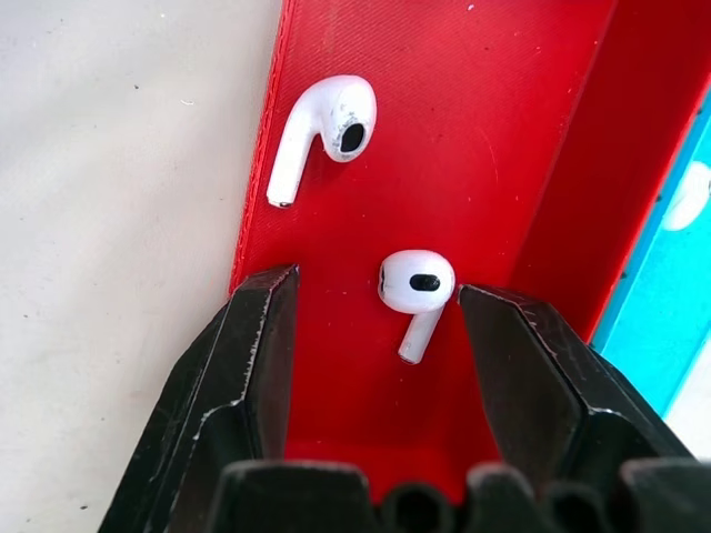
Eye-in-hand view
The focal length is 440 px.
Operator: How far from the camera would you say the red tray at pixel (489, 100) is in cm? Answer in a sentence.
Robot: Measured from the camera, the red tray at pixel (489, 100) is 10.0 cm away.
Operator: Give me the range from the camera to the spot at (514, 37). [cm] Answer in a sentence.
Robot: Looking through the camera, the spot at (514, 37) is about 9.7 cm away.
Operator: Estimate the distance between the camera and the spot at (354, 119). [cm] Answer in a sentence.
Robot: The distance from the camera to the spot at (354, 119) is 8.3 cm.
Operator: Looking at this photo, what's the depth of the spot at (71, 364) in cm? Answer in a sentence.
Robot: The z-distance from the camera to the spot at (71, 364) is 10.1 cm.
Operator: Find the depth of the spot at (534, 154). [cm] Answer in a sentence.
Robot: In this image, the depth of the spot at (534, 154) is roughly 10.7 cm.
